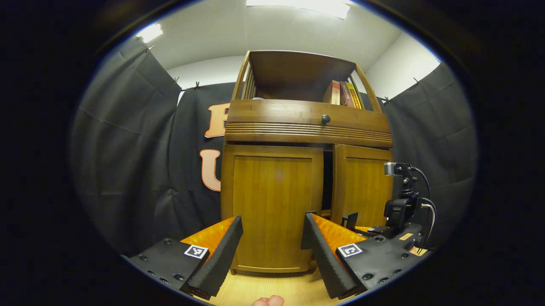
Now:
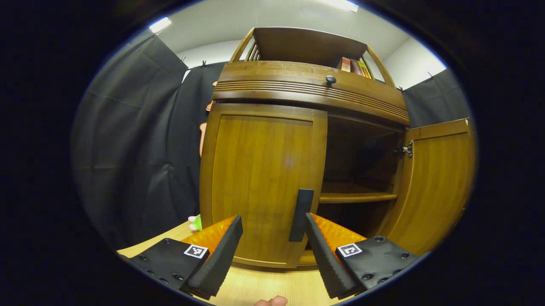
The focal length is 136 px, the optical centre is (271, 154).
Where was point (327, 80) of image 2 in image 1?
[322, 118]
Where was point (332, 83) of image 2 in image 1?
[326, 121]
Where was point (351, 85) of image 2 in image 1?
[342, 119]
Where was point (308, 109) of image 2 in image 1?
[308, 148]
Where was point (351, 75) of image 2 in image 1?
[342, 107]
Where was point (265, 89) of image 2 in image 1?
[271, 132]
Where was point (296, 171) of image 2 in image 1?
[301, 198]
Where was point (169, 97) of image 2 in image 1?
[166, 122]
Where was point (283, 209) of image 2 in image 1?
[293, 227]
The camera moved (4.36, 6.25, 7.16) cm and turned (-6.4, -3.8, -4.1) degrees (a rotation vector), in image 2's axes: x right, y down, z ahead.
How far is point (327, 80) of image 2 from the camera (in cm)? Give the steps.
In image 1: (322, 118)
Lens distortion: too large to triangulate
Depth by eye ≈ 25.9 cm
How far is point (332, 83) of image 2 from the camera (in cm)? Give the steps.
In image 1: (326, 121)
Lens distortion: too large to triangulate
Depth by eye ≈ 25.9 cm
